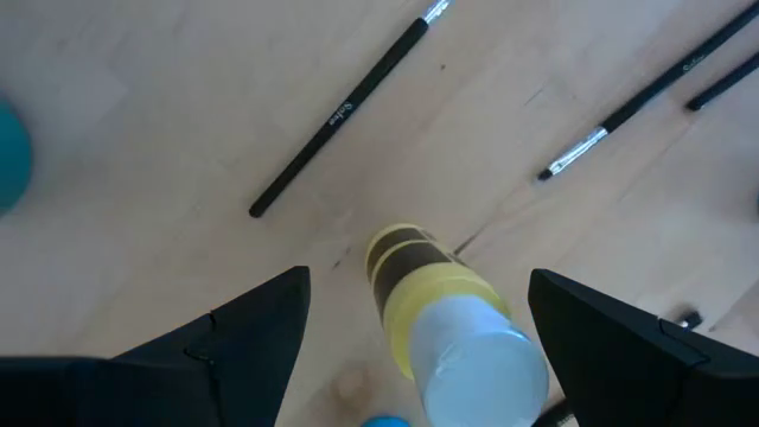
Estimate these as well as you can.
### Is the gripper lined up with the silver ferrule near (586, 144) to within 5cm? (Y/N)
N.

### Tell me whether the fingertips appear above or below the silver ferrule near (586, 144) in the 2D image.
The fingertips appear below the silver ferrule near (586, 144) in the 2D image.

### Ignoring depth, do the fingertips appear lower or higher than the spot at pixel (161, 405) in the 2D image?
In the 2D image, the fingertips appear higher than the spot at pixel (161, 405).

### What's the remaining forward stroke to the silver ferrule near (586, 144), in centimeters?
Looks like 7.8cm.

